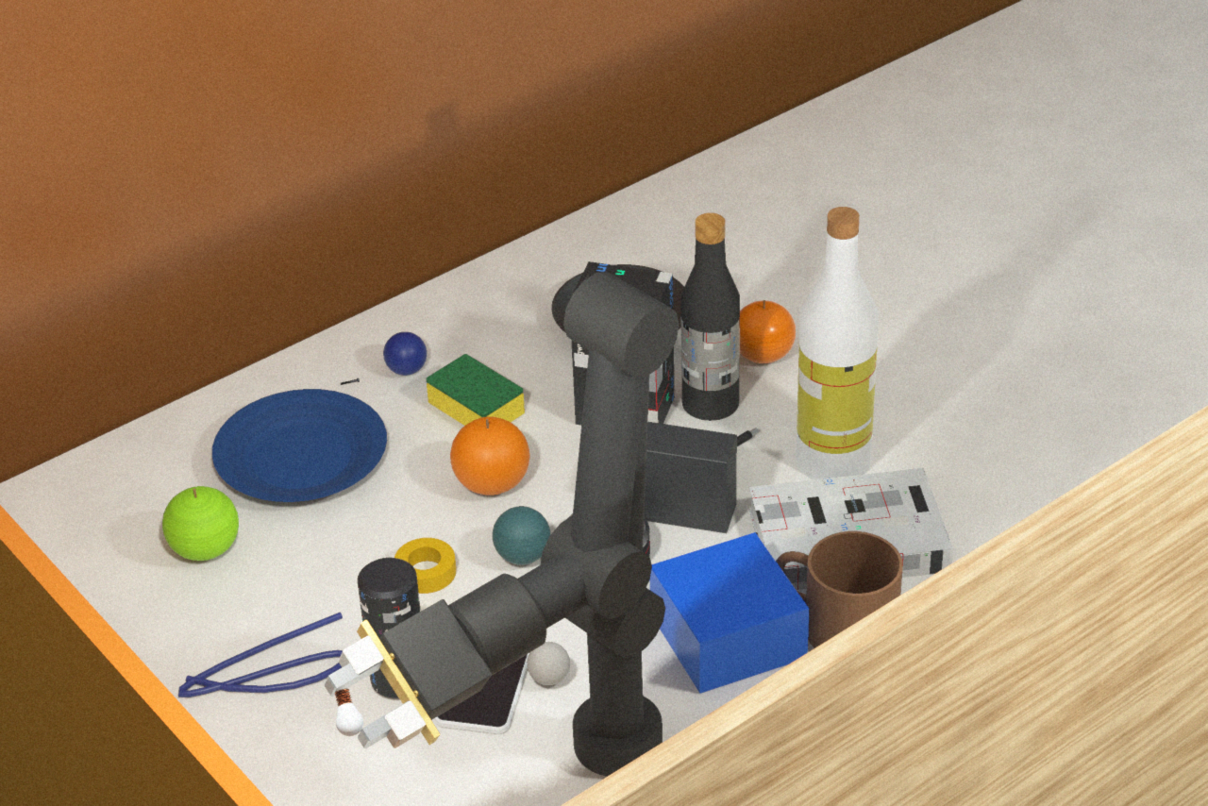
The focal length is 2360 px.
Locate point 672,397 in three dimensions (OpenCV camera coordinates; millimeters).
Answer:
(72, -5, 2476)

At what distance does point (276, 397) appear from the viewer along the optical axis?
2.475m

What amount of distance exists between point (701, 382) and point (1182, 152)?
760 millimetres

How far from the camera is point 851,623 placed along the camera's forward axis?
2146 mm

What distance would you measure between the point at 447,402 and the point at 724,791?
3.097 feet

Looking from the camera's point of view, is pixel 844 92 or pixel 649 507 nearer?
pixel 649 507

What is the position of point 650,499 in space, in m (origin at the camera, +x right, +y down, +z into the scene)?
(0.046, 0.095, 2.318)

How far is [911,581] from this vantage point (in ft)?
7.414

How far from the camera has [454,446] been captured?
2.349 m

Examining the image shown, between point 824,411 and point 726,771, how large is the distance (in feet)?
2.590

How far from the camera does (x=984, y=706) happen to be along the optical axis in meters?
1.763

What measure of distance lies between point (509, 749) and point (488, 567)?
9.42 inches

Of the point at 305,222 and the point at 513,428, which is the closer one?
the point at 513,428

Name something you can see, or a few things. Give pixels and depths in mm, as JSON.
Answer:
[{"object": "plate", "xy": [299, 444], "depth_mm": 2439}]

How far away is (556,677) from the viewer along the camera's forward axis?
214.8 centimetres

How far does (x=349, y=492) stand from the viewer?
2385 mm

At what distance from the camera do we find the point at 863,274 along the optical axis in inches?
104.17

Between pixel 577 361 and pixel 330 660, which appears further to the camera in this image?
pixel 577 361
